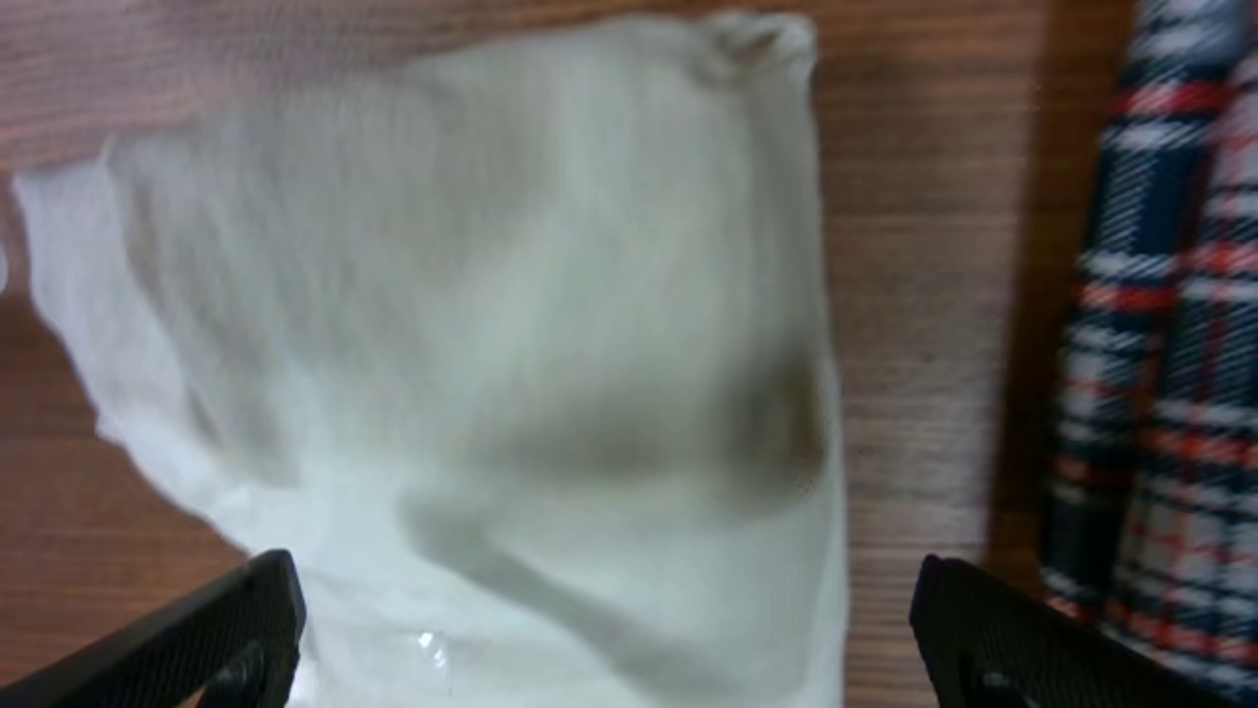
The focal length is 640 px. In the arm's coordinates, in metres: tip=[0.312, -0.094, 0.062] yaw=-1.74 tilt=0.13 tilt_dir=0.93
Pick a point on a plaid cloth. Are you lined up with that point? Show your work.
Plaid cloth: at (1154, 474)
Going straight down, the gripper lands at: (659, 385)
Offset right in the picture ≈ 0.096 m
Offset up in the picture ≈ 0.001 m
Picture right, in the arm's axes = (cos(yaw), sin(yaw)) = (cos(-1.74), sin(-1.74)) = (-0.168, -0.986)
Picture up, in the arm's axes = (-sin(yaw), cos(yaw)) = (0.986, -0.168)
Move = offset right × picture right + offset up × picture up = 0.096 × (-0.168, -0.986) + 0.001 × (0.986, -0.168) = (-0.015, -0.095) m
Goal = tip + move = (0.312, -0.094) + (-0.015, -0.095) = (0.297, -0.189) m
Length of the move = √((-0.015)² + (-0.095)²) = 0.096 m
Lined up (within 0.02 m)? 0.096 ≥ 0.02, so no
